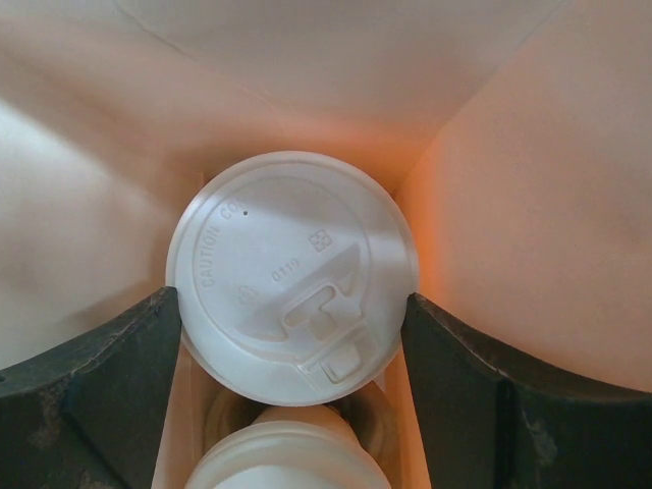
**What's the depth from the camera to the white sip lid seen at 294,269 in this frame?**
Approximately 13.5 centimetres

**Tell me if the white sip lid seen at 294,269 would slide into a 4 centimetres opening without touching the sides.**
No

